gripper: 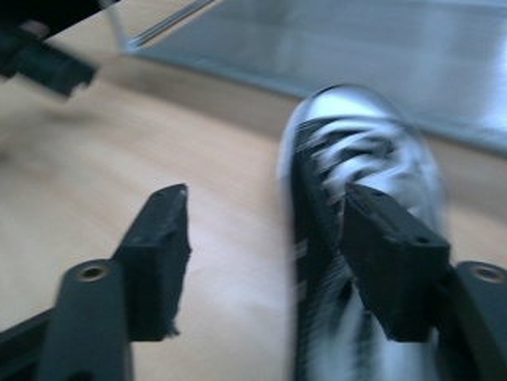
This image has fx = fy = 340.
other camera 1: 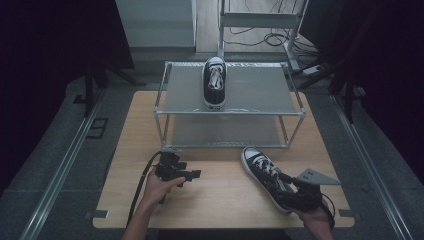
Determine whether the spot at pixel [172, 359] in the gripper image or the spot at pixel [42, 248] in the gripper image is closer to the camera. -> The spot at pixel [172, 359] in the gripper image.
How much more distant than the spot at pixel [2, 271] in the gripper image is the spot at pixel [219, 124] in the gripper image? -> About 7.8 cm.
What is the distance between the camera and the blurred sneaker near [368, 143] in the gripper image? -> About 19.4 cm.
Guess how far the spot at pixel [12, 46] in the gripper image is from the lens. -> About 22.5 cm.
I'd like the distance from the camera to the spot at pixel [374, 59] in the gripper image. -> About 34.6 cm.
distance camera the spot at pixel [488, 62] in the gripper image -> About 31.9 cm.
